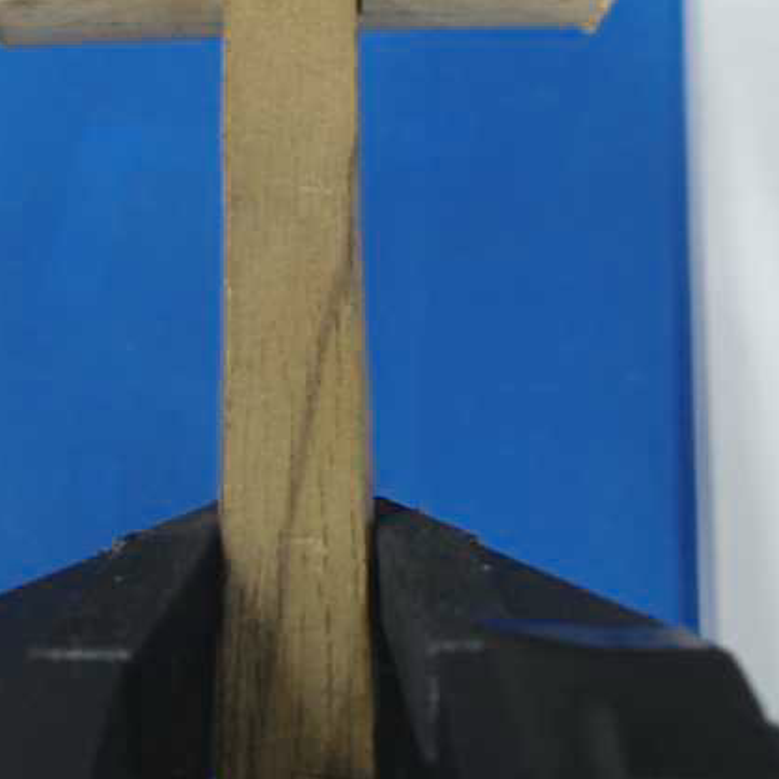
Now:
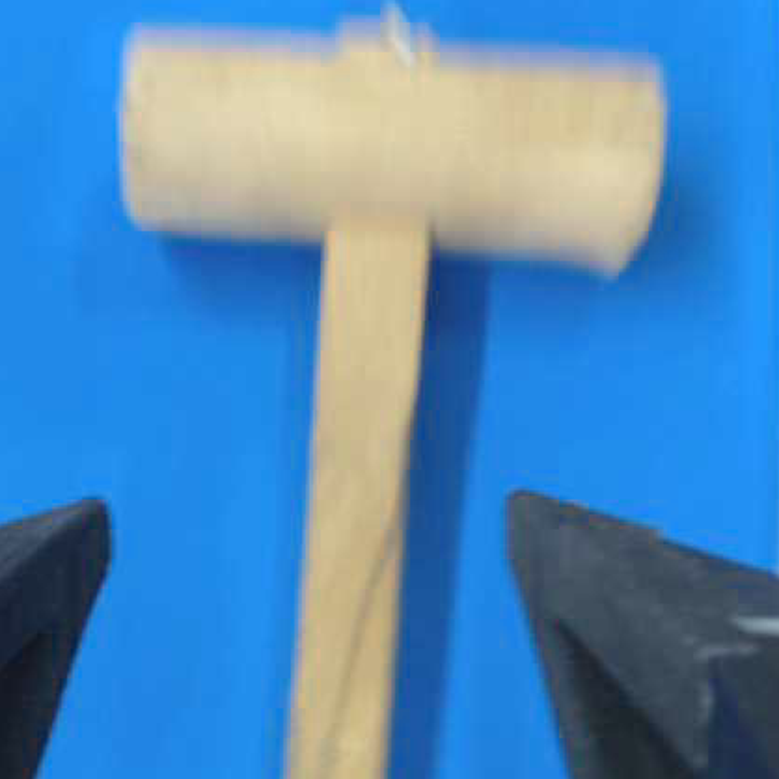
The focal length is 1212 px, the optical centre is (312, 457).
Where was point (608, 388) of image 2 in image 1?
[538, 405]
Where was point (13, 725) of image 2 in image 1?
on the gripper
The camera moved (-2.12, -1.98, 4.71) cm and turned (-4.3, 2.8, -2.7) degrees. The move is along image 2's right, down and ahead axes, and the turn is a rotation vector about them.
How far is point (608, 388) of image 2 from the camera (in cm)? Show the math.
Same point in image 1: (538, 405)
Lens distortion: small
Corrected for the turn = (538, 405) rotated by (4.3, -2.8, 2.7) degrees = (483, 324)
Shift in x = 483 - 608 = -125 px
Pixels from centre = 483 - 312 = 171 px
Depth = (focal length * move right - pixels from centre * move ahead) / shift = (1212 * (-2.12) - 171 * 4.71) / (-125) = (-2569.44 - 805.41) / (-125) = -3374.85 / (-125) = 27.0 cm
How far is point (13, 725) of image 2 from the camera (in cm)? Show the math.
Same point in image 1: it moves with the camera, so can't triangulate
Estimated depth ~ 13.3 cm
